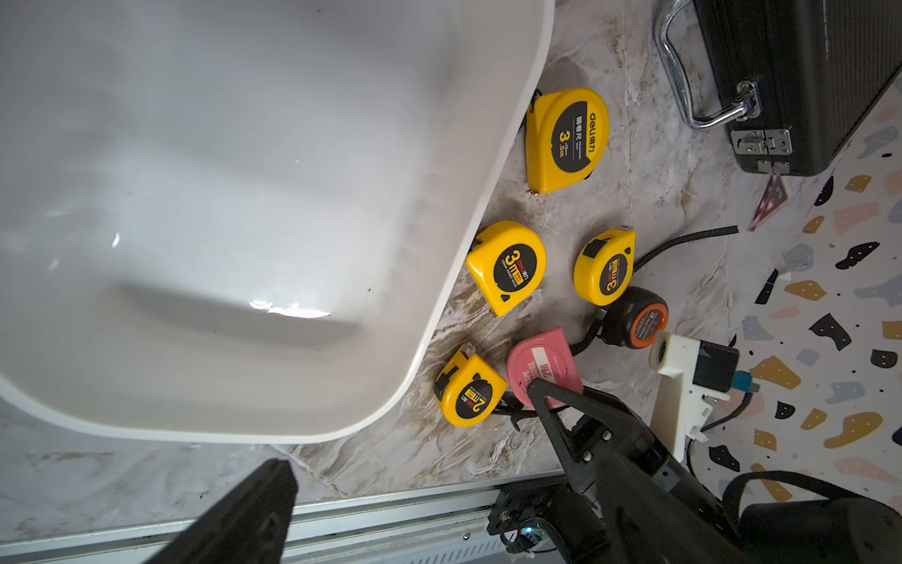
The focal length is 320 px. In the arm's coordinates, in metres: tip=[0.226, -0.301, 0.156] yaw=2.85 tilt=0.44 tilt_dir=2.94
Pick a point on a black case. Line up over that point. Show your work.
Black case: at (819, 51)
Where the gripper would land: (356, 289)
Error right in the picture ≈ 0.306 m
Error up in the picture ≈ 0.135 m
Picture right, in the arm's axes = (cos(yaw), sin(yaw)) = (cos(2.85), sin(2.85)) = (-0.958, 0.287)
Picture up, in the arm's axes = (-sin(yaw), cos(yaw)) = (-0.287, -0.958)
Move = error right × picture right + error up × picture up = 0.306 × (-0.958, 0.287) + 0.135 × (-0.287, -0.958) = (-0.332, -0.042) m
Target = tip + move = (0.226, -0.301) + (-0.332, -0.042) = (-0.106, -0.343) m
Distance to move = √((-0.332)² + (-0.042)²) = 0.335 m
Lined up already (within 0.02 m)? 0.335 ≥ 0.02, so no
